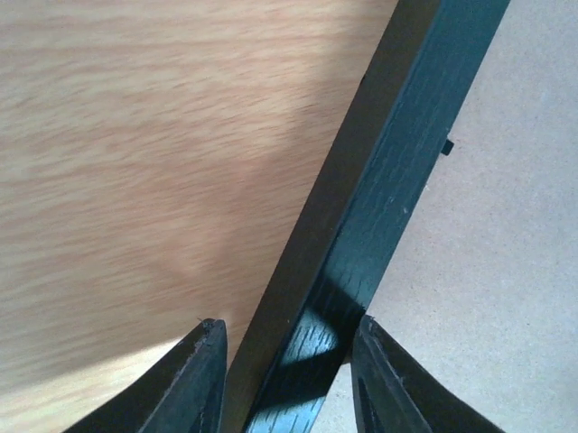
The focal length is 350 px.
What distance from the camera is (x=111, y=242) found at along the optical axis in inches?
3.65

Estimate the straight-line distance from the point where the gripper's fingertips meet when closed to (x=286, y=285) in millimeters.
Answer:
14

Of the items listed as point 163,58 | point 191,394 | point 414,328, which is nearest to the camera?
point 191,394

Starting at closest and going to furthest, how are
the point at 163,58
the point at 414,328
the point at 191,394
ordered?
the point at 191,394, the point at 163,58, the point at 414,328

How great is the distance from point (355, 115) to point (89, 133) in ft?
0.231

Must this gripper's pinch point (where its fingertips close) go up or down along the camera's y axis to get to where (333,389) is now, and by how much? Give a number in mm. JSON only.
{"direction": "down", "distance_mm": 25}

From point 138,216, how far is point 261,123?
1.65 inches

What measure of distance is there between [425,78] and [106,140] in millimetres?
82

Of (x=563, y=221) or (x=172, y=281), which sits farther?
(x=563, y=221)

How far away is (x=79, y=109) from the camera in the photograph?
0.086 metres

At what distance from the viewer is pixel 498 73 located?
0.395ft

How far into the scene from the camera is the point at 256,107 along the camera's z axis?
0.099 meters

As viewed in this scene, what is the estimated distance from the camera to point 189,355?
71 millimetres

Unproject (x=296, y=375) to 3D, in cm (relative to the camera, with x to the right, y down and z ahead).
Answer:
(0.3, 4.1, 9.0)

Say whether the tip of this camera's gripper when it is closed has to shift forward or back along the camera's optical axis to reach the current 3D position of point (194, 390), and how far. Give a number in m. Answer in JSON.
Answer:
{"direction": "back", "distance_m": 0.026}

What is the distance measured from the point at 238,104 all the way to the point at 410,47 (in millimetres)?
47

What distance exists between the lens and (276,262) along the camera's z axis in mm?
108

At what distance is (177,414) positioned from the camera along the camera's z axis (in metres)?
0.062

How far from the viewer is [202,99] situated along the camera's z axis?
3.70 inches

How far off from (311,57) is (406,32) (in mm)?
27

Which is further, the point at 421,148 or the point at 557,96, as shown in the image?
the point at 557,96

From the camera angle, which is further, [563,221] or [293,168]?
[563,221]

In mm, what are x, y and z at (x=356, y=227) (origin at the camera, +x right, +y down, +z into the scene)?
(17, 3, 88)

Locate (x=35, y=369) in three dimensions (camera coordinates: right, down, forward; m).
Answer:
(-0.066, 0.041, 0.092)

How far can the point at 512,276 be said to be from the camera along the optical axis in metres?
0.140

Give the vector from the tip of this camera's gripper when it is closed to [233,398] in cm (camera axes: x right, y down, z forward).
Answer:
(-1.5, 1.7, 0.1)

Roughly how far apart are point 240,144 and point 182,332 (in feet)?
0.186
